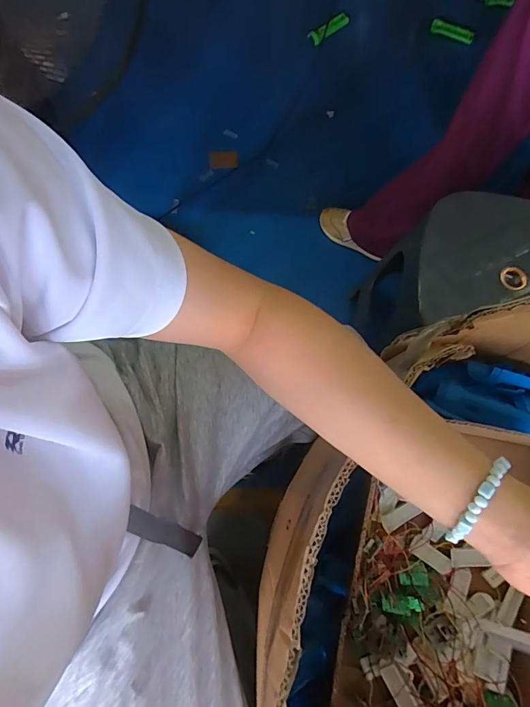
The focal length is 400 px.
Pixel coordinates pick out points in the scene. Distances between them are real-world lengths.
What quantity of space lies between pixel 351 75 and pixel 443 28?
1.305 feet

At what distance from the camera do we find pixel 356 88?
66.12 inches

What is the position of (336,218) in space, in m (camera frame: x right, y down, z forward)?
(0.207, -0.390, 1.154)

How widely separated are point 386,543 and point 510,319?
303 millimetres

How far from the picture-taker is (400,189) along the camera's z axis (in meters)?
0.970

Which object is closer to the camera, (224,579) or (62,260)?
(62,260)

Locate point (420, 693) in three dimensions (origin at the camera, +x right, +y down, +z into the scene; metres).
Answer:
(0.177, 0.386, 0.455)

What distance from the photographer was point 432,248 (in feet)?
2.209

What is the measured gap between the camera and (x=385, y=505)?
19.51 inches

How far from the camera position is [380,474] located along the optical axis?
280mm

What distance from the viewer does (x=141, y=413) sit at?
441mm

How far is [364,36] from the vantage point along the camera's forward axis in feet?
4.760

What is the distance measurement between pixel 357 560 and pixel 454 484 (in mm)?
242

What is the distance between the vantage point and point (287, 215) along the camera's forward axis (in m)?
1.192

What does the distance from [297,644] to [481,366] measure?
17.44 inches

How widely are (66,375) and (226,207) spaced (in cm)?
115.4

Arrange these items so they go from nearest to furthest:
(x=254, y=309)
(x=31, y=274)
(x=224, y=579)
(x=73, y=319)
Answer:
1. (x=31, y=274)
2. (x=73, y=319)
3. (x=254, y=309)
4. (x=224, y=579)

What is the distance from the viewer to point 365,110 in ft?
5.877

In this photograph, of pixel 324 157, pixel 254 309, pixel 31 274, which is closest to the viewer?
pixel 31 274

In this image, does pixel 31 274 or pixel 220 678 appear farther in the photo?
pixel 220 678

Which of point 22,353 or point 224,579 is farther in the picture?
point 224,579

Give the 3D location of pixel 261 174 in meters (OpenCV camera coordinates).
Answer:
(-0.011, -0.532, 1.187)

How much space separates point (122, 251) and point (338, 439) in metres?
0.196
